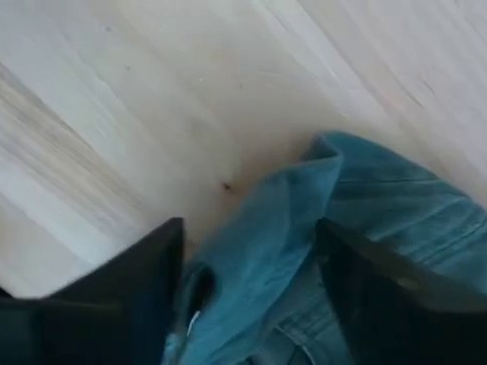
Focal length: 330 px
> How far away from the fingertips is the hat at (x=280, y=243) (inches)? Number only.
0.4
